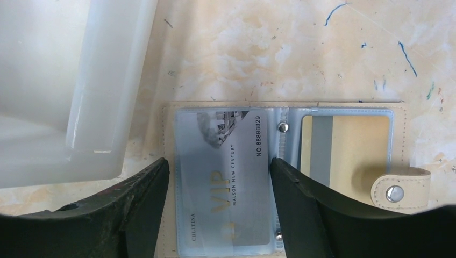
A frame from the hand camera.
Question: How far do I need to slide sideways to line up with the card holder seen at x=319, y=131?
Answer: Right by 6.3 cm

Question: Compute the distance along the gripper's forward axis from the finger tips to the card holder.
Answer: 1.5 cm

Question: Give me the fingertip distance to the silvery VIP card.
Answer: 0.7 cm

